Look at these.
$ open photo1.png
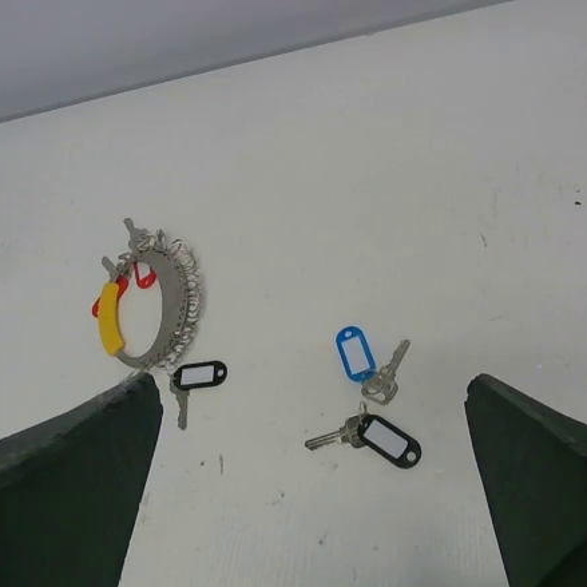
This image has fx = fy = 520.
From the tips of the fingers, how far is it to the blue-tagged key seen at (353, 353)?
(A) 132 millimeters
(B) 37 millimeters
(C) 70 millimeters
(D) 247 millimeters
D
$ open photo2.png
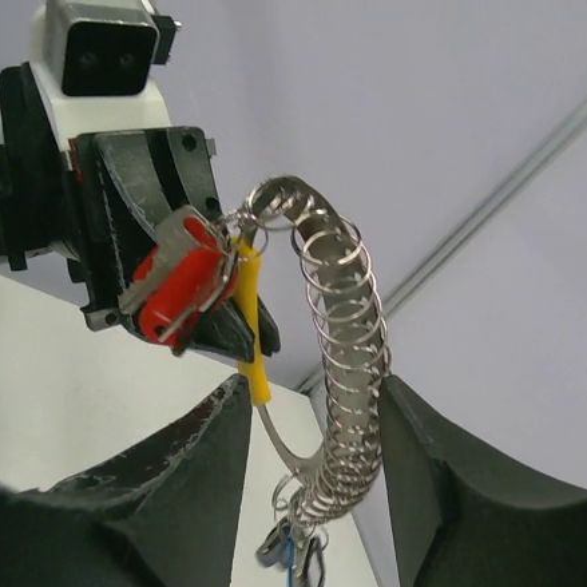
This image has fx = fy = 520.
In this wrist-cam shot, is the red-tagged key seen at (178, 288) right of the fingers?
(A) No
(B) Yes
A
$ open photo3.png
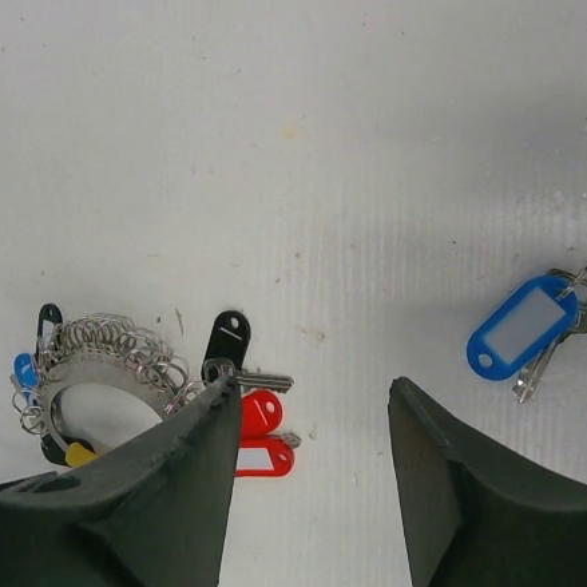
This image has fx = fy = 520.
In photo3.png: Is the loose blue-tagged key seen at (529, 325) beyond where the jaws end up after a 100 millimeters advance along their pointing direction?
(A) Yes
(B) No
B
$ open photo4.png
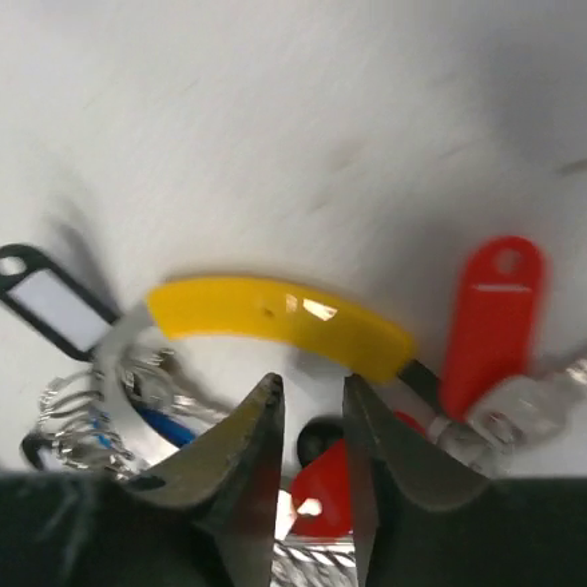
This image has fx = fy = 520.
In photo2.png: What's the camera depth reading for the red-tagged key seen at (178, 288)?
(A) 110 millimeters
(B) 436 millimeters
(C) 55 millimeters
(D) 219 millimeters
D
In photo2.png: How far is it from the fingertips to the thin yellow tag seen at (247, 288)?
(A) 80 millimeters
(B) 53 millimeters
A
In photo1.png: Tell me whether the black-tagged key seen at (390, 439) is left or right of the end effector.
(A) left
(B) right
B
